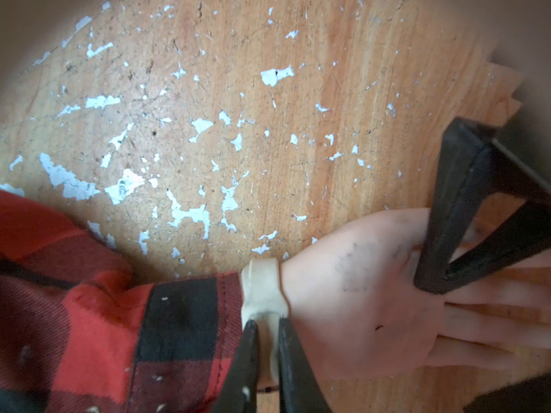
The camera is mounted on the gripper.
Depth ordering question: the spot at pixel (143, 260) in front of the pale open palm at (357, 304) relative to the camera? No.
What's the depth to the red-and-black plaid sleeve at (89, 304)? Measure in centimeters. It's roughly 9.6cm from the lens.
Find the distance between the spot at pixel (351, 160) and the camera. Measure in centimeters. I'd say 14.8cm.
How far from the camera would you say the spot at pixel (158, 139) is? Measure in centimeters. It's roughly 13.9cm from the lens.
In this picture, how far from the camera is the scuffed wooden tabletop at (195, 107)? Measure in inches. Maybe 5.5in.
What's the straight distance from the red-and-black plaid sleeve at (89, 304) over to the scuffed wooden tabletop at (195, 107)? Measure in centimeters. I get 10.8cm.
